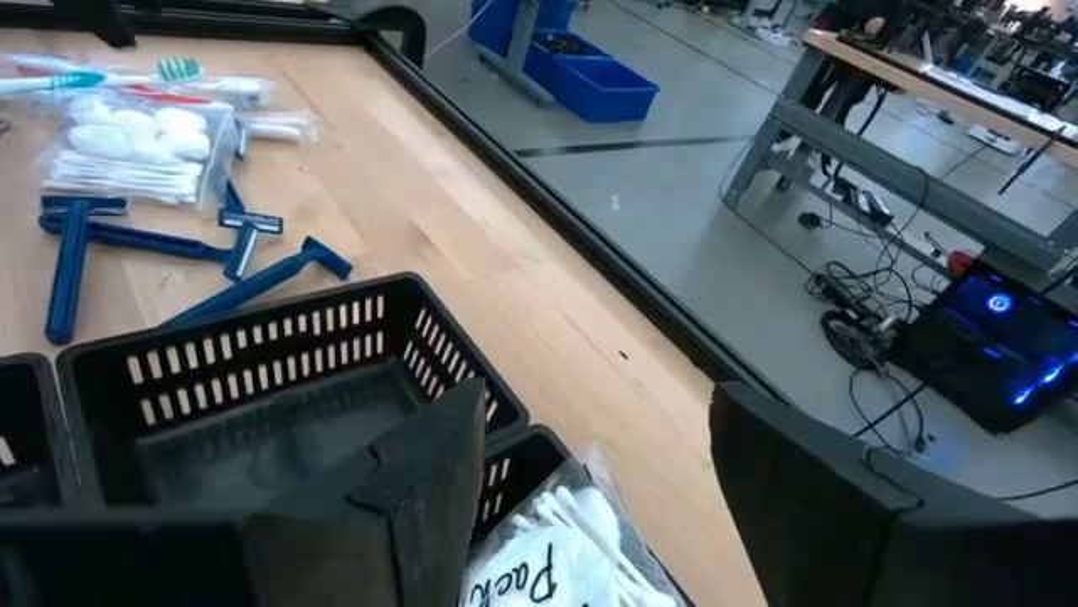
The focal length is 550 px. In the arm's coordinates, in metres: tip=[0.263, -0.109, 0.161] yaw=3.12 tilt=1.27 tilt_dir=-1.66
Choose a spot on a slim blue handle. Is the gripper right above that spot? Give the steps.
Slim blue handle: pixel (73, 233)
Where the gripper would land: below the image
Error right in the image ≈ -0.248 m
Error up in the image ≈ 0.184 m
Image right, in the arm's axes = (cos(yaw), sin(yaw)) = (cos(3.12), sin(3.12)) = (-1.000, 0.022)
Image up, in the arm's axes = (-sin(yaw), cos(yaw)) = (-0.022, -1.000)
Move = error right × image right + error up × image up = -0.248 × (-1.000, 0.022) + 0.184 × (-0.022, -1.000) = (0.244, -0.189) m
New position = tip + move = (0.263, -0.109) + (0.244, -0.189) = (0.507, -0.298) m
Distance to move = √(0.244² + (-0.189)²) = 0.309 m
Lined up (within 0.02 m)? 0.309 ≥ 0.02, so no
